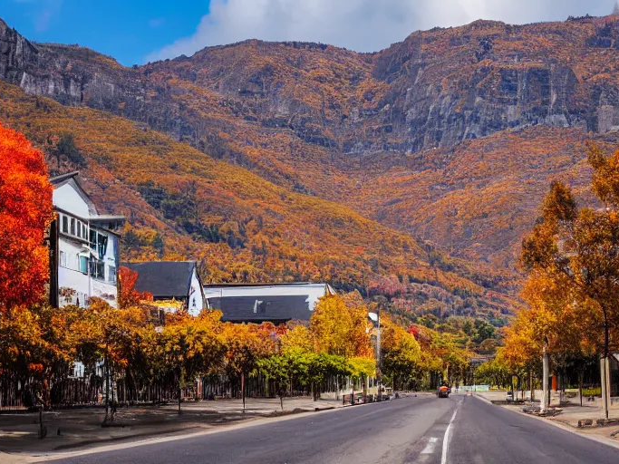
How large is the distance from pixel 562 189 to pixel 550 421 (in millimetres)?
13344

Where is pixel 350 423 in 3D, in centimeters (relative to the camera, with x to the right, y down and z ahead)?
(199, 934, 4432)

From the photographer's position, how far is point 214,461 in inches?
914

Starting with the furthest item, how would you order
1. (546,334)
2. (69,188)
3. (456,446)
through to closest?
(69,188), (546,334), (456,446)

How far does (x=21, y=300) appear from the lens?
40.4 m

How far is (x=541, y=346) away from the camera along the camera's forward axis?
210ft

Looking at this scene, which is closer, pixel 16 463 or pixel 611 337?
pixel 16 463

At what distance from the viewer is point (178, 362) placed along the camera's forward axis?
4950 cm

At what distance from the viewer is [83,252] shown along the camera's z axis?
70.9 meters

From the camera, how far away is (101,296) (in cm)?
7536

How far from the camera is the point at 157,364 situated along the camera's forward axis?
1929 inches

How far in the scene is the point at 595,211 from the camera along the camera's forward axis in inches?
1793

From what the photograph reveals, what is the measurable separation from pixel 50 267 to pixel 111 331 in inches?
948

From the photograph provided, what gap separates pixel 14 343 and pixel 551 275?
2596cm

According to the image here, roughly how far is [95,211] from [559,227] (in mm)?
44264

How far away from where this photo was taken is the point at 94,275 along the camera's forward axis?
73.7 meters

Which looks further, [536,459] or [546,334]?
[546,334]

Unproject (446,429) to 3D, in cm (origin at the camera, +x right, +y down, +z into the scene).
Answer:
(589, 848, 3918)

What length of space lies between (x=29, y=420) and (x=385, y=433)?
1658 cm

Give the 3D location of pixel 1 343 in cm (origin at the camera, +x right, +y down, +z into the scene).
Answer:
(-1111, 400, 3276)

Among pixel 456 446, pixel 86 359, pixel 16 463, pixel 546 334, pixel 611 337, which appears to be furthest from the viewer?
pixel 546 334

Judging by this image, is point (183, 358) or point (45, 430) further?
point (183, 358)

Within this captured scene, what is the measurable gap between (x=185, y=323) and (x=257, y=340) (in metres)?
9.64
